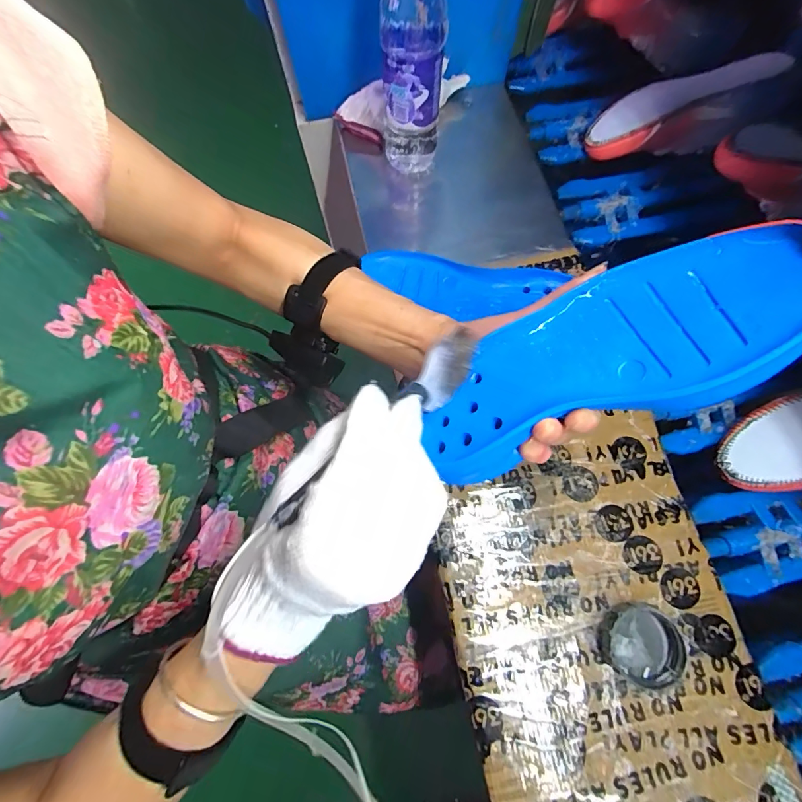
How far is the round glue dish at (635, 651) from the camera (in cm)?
34.8
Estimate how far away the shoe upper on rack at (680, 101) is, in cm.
53.2
